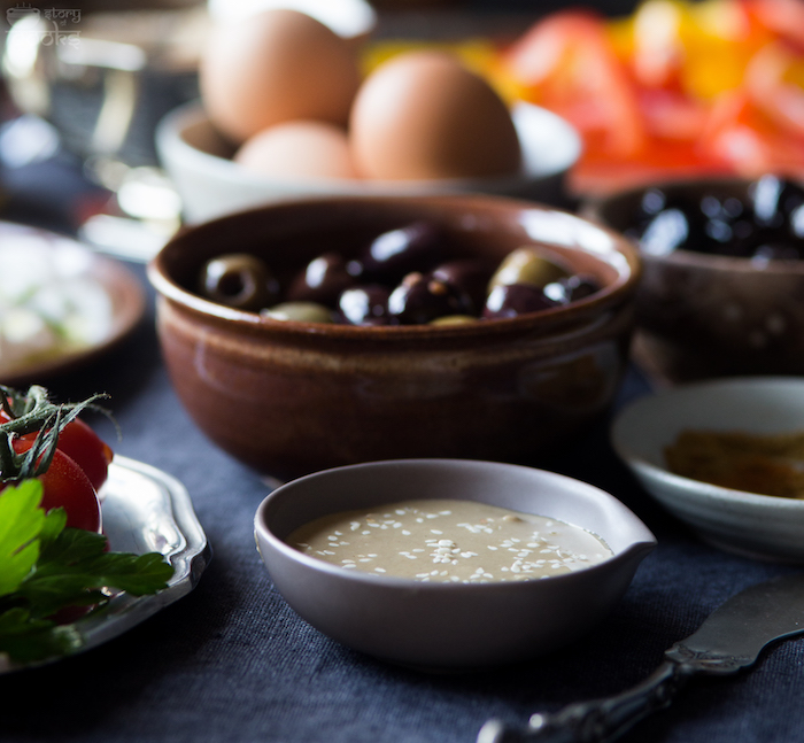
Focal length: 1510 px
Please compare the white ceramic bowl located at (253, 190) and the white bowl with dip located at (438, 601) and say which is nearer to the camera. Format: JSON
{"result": "white bowl with dip"}
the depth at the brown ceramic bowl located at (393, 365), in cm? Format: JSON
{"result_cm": 32.9}
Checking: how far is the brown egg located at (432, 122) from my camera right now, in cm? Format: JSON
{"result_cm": 44.0}
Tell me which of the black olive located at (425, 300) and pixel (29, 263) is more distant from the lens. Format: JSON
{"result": "pixel (29, 263)"}
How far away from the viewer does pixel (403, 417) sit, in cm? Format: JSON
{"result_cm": 33.4}
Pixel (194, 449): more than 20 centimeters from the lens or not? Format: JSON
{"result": true}
